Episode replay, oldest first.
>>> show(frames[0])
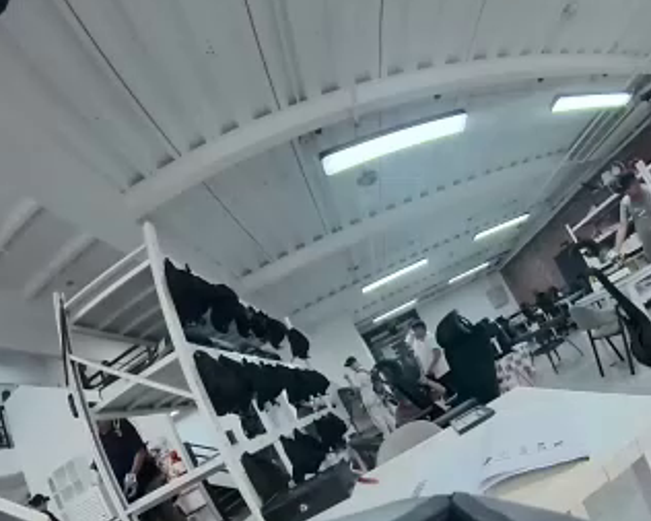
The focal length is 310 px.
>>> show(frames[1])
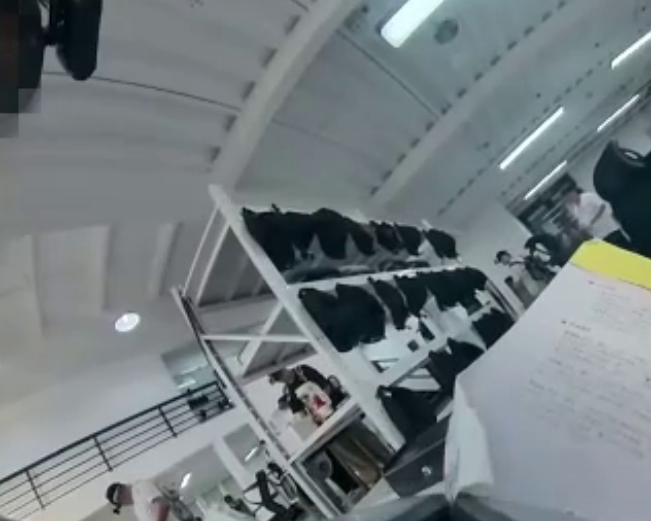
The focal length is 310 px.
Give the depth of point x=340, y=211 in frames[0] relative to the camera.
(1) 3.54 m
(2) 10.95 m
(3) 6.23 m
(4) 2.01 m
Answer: 1
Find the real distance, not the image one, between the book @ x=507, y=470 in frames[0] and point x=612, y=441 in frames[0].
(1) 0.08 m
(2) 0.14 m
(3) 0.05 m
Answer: 2
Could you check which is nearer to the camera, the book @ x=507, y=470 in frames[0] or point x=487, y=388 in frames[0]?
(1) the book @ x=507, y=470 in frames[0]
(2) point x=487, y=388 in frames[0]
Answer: 1
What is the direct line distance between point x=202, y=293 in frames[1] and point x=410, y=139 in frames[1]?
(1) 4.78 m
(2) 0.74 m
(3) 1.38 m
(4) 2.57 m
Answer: 4
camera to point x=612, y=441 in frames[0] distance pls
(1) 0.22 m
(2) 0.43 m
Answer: 1
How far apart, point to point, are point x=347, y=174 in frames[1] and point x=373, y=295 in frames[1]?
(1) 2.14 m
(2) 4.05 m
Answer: 1
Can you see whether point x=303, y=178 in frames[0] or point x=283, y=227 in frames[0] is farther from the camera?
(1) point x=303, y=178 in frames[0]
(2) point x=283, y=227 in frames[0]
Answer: 2
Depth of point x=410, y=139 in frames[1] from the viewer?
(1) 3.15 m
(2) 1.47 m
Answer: 1
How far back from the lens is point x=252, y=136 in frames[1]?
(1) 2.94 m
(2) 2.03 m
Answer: 2
